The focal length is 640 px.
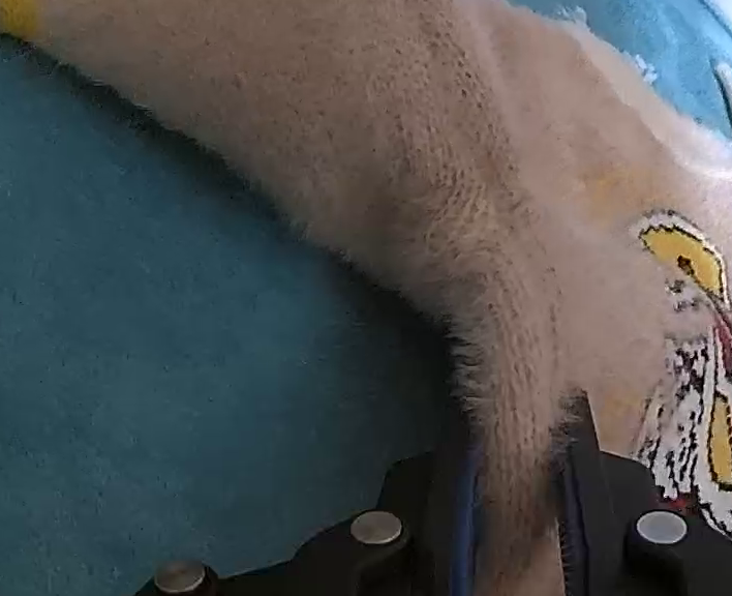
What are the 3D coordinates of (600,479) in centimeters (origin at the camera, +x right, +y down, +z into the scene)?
(3.6, 2.9, 9.2)

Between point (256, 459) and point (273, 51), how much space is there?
8.7cm

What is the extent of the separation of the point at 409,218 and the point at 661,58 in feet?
1.046

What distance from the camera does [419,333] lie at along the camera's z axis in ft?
0.561

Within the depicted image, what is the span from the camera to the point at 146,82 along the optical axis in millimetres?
134

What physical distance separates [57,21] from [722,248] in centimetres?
26.5

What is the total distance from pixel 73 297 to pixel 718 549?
124 millimetres

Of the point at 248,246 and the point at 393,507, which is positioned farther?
the point at 248,246

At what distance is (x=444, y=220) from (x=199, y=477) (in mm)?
75

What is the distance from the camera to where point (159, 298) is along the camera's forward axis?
136 millimetres

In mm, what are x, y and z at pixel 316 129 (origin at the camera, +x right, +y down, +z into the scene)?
(-11, -36, 134)

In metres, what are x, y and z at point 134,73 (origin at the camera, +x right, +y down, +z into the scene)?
(-0.055, -0.049, 0.132)

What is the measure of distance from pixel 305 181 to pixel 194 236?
3.0 cm

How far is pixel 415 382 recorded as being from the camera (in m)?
0.164

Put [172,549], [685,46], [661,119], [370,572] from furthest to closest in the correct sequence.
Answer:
[685,46], [661,119], [172,549], [370,572]

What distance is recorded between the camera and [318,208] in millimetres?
146

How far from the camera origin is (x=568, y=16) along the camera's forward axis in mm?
305

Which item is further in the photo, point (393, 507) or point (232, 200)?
point (232, 200)

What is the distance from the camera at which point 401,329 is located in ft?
0.554

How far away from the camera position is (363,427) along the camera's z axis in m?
0.151

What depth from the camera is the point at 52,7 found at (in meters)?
0.123

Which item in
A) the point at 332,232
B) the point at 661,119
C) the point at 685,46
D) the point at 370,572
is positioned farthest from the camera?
the point at 685,46

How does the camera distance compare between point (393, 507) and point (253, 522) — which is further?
point (253, 522)
